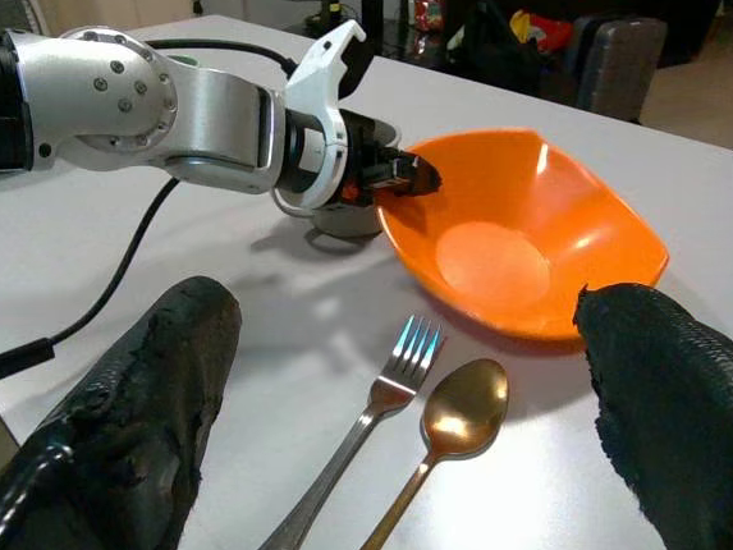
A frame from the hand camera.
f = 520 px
depth from camera for point 239,216
No need to be exact.
46 centimeters
How far away from the viewer does point 262,96 sit? No need to be exact.
28 centimeters
What's the z-distance of point 705,434 from the camera? No need to be exact.
6 centimeters
Report the depth value at point 509,385. No need to be exact.
32 centimeters
Looking at this photo, what's the depth of point 488,182? No need to be exact.
41 centimeters
So how far away from us is point 284,266 in this picture? No need to be exact.
40 centimeters
i need the depth for point 409,402
No need to be exact.
31 centimeters
